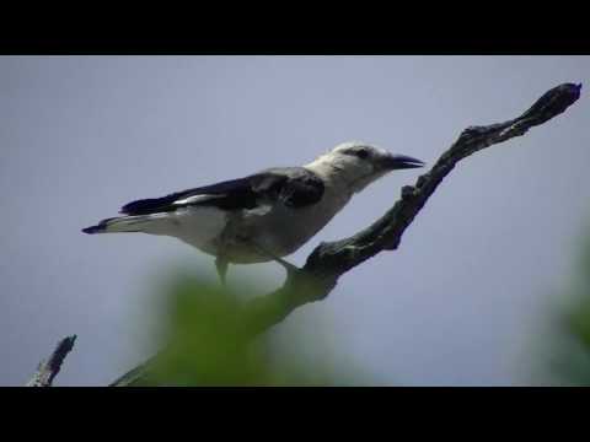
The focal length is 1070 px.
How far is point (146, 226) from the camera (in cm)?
93.6
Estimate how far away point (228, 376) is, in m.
0.495
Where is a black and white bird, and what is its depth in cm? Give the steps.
Location: (259, 205)
Edges: (85, 232), (422, 163)
Size in pixels = √((422 - 85)² + (232 - 163)²) = 344 px
True size ≈ 30.4 cm
Depth = focal length × true size / size in pixels = 1070 × 30.4 / 344 = 94.6 cm
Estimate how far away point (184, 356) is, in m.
0.492
